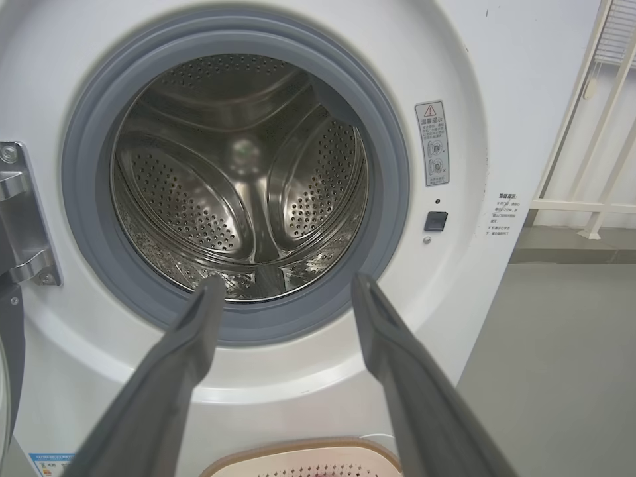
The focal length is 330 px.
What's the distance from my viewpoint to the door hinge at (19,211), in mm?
I'd say 253 millimeters.
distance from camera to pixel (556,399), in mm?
About 758 millimeters from the camera.
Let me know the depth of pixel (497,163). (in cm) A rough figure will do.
The depth is 32 centimeters.
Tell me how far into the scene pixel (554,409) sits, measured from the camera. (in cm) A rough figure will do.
Estimated at 73 centimeters.
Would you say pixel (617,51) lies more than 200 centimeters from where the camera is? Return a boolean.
False
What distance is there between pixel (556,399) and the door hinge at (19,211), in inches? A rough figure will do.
Straight line: 40 inches.
